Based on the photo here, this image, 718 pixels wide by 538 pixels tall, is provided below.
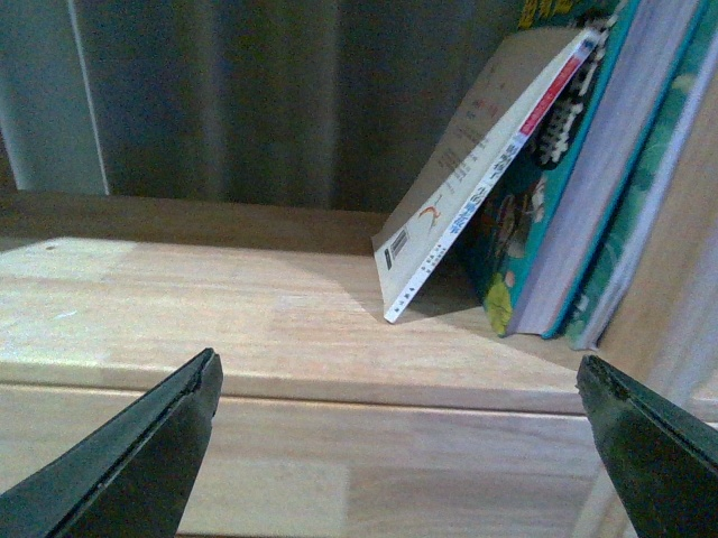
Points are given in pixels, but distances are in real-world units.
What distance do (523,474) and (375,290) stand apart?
0.164m

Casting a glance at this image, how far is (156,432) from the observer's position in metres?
0.074

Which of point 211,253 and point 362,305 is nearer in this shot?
point 362,305

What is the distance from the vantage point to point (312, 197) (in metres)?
0.584

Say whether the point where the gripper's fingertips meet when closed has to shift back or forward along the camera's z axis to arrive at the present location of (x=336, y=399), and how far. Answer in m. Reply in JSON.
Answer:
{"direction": "forward", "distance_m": 0.160}

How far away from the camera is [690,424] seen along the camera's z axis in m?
0.076

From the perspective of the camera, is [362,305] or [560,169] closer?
[560,169]

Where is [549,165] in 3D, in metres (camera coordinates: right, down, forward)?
(0.116, -0.067, 0.271)

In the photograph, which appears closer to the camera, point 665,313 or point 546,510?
point 665,313

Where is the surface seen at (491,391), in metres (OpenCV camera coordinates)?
(0.078, 0.068, 0.260)

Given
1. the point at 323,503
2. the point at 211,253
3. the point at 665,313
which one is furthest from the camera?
the point at 211,253

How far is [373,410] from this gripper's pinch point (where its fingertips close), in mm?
172

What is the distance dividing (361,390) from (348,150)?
369 mm

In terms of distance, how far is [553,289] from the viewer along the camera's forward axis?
28.6 centimetres

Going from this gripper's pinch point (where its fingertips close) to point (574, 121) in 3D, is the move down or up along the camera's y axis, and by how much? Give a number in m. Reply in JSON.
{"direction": "up", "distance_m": 0.108}

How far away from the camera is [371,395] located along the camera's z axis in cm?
26.0

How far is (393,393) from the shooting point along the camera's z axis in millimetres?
260

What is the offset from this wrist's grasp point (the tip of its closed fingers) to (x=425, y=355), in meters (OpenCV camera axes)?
(0.033, 0.029, 0.181)

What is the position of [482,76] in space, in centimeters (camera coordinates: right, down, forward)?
(10.9, -17.5, 39.1)

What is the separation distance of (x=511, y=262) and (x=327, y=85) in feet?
1.101

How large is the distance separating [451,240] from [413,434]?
12.4 cm

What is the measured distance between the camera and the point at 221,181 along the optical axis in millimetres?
574

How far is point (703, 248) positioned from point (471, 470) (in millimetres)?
182

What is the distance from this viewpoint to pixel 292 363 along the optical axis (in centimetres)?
26.8

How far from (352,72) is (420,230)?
0.906ft

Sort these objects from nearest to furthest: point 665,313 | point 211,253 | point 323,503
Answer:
point 665,313 → point 323,503 → point 211,253

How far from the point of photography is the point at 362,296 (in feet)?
1.134
